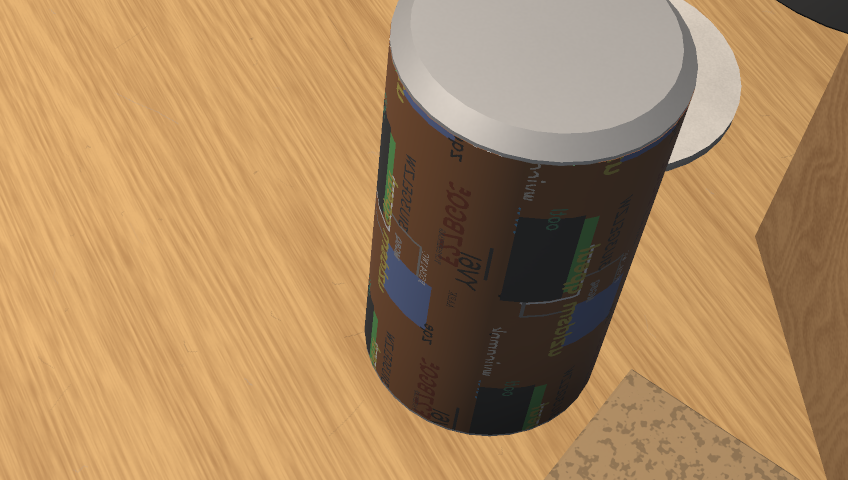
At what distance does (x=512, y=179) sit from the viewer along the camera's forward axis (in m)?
0.261

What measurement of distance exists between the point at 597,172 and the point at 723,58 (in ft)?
0.652

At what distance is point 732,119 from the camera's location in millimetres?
424

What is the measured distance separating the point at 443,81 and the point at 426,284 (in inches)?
2.33

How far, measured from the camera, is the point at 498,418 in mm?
339

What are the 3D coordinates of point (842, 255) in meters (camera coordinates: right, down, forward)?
(0.110, 0.004, 0.339)

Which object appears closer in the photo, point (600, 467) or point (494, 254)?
point (494, 254)

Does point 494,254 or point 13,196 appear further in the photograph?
point 13,196

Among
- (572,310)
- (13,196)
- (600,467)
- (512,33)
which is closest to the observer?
(512,33)

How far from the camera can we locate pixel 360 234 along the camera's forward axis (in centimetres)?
38.8

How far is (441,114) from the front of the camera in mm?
259

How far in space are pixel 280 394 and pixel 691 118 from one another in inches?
6.54

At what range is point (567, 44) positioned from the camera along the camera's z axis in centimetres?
27.0

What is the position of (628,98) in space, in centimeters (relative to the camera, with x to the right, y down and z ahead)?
(4.1, -2.9, 26.2)

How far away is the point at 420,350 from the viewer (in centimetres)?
32.4

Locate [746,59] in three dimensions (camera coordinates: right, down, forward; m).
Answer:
(0.112, -0.063, 0.447)

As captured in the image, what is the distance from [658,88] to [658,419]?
0.104 meters

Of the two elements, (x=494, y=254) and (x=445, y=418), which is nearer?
(x=494, y=254)

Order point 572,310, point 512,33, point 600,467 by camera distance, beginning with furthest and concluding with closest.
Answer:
point 600,467 → point 572,310 → point 512,33

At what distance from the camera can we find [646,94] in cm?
26.3

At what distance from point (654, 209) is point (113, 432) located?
0.580 ft

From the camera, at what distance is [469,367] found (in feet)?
1.049

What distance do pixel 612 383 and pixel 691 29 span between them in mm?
147
